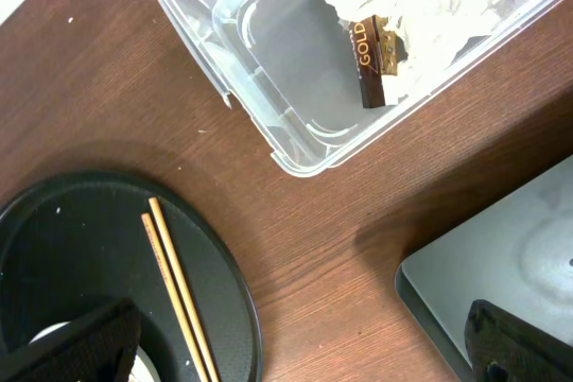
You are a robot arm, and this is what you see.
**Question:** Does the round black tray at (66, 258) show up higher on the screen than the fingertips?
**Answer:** Yes.

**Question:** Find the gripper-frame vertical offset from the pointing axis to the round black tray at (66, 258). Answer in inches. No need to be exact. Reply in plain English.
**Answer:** The up/down move of the end effector in its own frame that lines it up with the round black tray at (66, 258) is 6 in down.

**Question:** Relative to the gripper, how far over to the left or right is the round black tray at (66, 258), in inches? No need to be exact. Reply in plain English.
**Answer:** In the left-right direction, the round black tray at (66, 258) is displaced from the claw by 11 in to the left.

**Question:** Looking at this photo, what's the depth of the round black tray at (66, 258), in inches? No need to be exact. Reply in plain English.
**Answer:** The depth of the round black tray at (66, 258) is 15 in.

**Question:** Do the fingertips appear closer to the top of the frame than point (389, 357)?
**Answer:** Yes.

